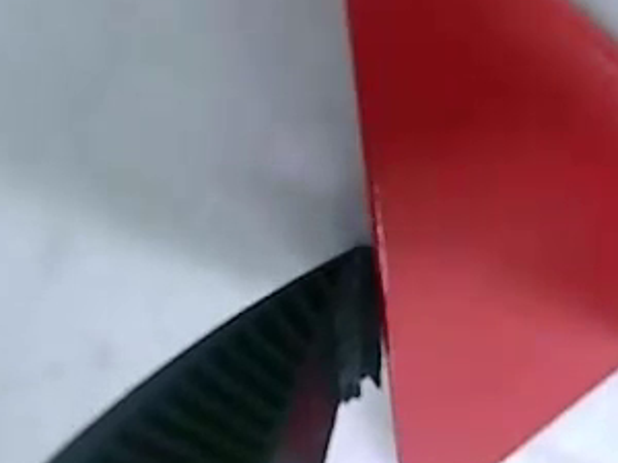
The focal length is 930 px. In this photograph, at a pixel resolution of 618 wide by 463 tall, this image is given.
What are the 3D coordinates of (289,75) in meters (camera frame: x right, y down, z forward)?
(-0.003, -0.021, 0.127)

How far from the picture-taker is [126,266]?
0.15 meters

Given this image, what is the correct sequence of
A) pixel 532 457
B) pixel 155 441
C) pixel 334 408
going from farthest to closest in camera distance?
pixel 532 457
pixel 334 408
pixel 155 441

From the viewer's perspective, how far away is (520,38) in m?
0.11

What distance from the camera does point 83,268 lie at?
150mm

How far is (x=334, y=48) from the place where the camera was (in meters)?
0.12

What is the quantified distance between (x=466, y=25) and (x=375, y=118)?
18 mm

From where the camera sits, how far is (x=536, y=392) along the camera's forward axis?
0.14m

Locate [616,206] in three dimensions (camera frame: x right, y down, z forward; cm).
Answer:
(4.1, -0.3, 12.0)

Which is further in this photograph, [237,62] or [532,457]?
[532,457]

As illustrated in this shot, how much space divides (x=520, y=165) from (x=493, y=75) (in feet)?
0.04

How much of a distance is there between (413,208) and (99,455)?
0.05 metres

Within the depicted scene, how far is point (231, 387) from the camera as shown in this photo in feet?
0.34

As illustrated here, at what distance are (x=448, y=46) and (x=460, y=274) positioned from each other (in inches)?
1.30

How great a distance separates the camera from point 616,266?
12.5cm

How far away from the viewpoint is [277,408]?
0.337 feet

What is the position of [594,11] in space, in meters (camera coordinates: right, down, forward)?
(0.037, -0.029, 0.115)

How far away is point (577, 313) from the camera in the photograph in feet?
0.43

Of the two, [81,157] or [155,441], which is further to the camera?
[81,157]

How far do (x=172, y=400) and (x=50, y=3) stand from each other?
0.06 metres

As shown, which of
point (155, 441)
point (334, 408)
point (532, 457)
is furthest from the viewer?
point (532, 457)

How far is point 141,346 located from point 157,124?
42mm
